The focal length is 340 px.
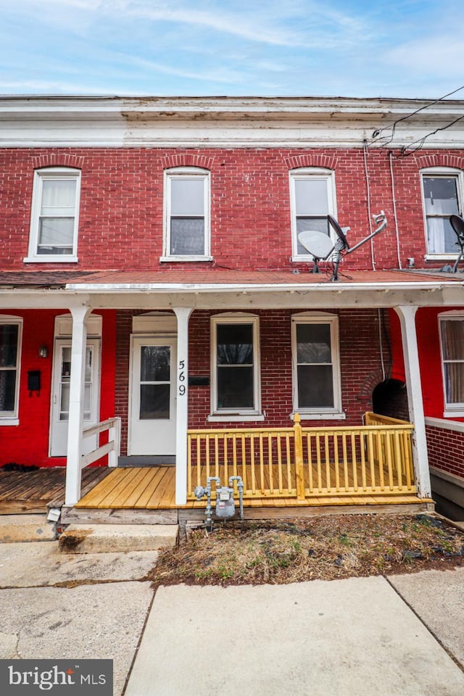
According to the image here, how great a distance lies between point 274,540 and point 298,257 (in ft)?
15.7

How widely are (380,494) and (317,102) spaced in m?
7.02

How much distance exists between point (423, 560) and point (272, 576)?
163 cm

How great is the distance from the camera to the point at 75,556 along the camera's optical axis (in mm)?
3932

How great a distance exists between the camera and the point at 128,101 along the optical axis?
21.4 ft

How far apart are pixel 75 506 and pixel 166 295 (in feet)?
9.79

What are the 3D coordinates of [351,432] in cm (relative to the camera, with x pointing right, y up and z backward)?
(166, -117, -470)

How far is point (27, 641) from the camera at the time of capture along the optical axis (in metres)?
2.61

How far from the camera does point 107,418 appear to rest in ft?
20.5

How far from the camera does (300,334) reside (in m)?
6.60

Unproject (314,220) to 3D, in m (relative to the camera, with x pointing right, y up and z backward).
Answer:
(1.64, 2.55, -6.77)

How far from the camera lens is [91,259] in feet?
21.1

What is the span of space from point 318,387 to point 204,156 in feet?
16.5

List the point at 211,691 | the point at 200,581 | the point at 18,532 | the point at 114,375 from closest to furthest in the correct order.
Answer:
the point at 211,691 < the point at 200,581 < the point at 18,532 < the point at 114,375

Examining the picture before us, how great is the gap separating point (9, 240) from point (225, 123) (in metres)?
4.76

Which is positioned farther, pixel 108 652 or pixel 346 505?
pixel 346 505

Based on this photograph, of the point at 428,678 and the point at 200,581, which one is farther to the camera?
the point at 200,581

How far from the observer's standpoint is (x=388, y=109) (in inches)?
262

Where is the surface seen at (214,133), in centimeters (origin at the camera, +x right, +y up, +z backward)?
(-35, 424, -671)

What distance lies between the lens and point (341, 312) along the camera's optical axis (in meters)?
6.50

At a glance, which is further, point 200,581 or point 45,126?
point 45,126

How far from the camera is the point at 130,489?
4.93m

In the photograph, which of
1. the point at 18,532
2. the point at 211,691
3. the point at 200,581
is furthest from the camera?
the point at 18,532
